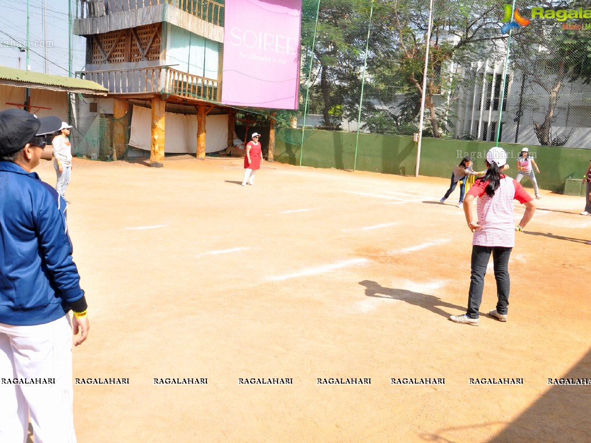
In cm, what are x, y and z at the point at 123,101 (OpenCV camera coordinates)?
(-779, -544, 2563)

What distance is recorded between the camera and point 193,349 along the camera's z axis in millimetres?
4666

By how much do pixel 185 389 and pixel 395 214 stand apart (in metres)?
9.42

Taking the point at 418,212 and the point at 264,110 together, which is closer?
the point at 418,212

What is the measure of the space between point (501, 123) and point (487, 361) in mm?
25256

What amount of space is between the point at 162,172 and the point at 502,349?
18.0 m

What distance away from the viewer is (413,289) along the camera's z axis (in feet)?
22.5

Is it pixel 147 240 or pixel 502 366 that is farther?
pixel 147 240

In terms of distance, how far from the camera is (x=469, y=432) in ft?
11.9

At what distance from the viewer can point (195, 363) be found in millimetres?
4424

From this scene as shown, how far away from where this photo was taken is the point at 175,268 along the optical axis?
724 cm

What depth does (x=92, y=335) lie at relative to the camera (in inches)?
193

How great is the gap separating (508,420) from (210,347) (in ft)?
7.78

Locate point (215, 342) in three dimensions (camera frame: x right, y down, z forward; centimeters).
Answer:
(-69, 104, 484)

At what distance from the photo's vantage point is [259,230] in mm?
10036

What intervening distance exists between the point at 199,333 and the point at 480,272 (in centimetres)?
284

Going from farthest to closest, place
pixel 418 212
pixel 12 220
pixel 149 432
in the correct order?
pixel 418 212 → pixel 149 432 → pixel 12 220

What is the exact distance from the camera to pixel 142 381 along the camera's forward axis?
409cm

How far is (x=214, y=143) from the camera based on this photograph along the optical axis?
29.9 m

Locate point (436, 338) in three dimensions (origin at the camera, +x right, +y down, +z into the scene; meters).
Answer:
(1.31, 1.08, 5.23)

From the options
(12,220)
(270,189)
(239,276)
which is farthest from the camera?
(270,189)

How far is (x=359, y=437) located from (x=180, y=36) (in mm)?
24242

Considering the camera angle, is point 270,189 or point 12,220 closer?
point 12,220
